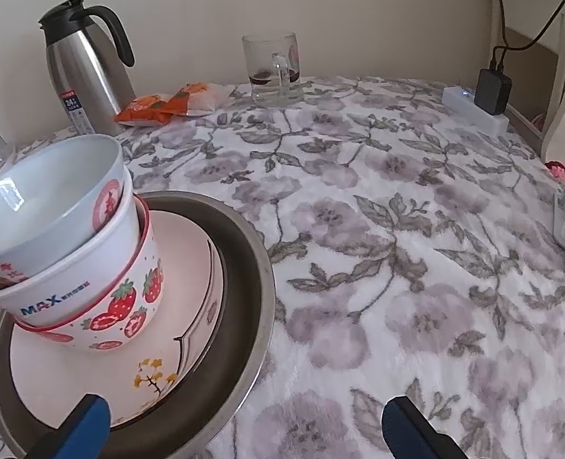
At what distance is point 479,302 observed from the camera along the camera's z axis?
9.25 inches

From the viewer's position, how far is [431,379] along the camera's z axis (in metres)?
0.197

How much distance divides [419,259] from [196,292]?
0.608 feet

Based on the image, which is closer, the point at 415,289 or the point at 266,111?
the point at 415,289

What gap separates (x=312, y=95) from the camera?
1.684ft

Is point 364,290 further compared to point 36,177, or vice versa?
point 364,290

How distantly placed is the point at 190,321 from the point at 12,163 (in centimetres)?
70.0

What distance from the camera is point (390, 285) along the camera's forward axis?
0.253m

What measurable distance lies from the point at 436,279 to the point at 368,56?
0.498 meters

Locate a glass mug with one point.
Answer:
(271, 67)

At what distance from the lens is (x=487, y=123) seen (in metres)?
0.422

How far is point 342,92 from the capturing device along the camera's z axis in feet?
1.697

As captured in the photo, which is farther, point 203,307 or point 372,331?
point 372,331

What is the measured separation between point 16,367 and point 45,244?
13.5 cm

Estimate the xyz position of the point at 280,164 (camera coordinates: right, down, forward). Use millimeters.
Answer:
(-1, -75, 377)

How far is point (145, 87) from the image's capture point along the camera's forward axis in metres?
0.600

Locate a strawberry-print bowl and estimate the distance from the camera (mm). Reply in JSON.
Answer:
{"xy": [126, 308], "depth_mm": 165}

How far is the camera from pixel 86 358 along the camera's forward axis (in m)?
0.188

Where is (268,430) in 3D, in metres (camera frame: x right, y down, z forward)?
(-0.006, 0.128, 0.182)
